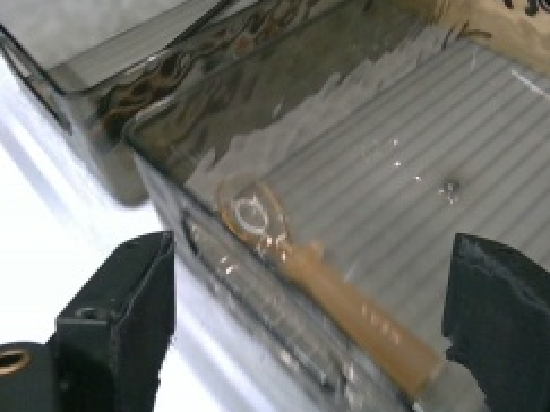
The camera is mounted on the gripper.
Prompt: If I'm looking through this camera, how far away is the point at (x=121, y=290)? Give it in millimetres.
Response: 74 mm.

Prompt: How far is the point at (x=136, y=109) from me, looking through this camera? Give it in millimetres.
Response: About 220 mm.

Prompt: For this photo, is the point at (x=342, y=32) or the pale wooden spoon @ (x=327, y=286) closer to the camera?
Response: The closer one is the pale wooden spoon @ (x=327, y=286).

Prompt: Which object lies further away from the lens, the point at (x=123, y=315) or the point at (x=263, y=143)?
Response: The more distant is the point at (x=263, y=143).

Prompt: The point at (x=478, y=218) — depth? Give it in millimetres.
Response: The camera is 243 mm from the point at (x=478, y=218).

Prompt: From the viewpoint of this shot, is the point at (x=496, y=284) under 190 mm away? Answer yes or no.
Response: yes

Prompt: distance the pale wooden spoon @ (x=327, y=286) and the point at (x=263, y=143)
Give it in millimetres.
Response: They're about 83 mm apart.

